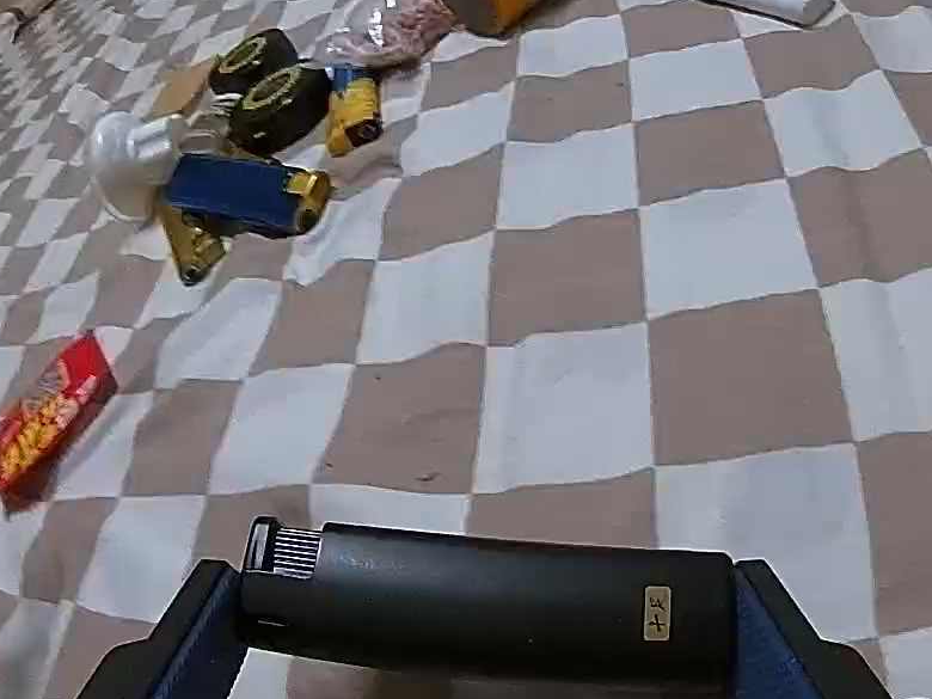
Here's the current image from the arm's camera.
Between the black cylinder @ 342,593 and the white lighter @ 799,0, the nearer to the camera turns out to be the black cylinder.
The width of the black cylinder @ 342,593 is 0.8 in.
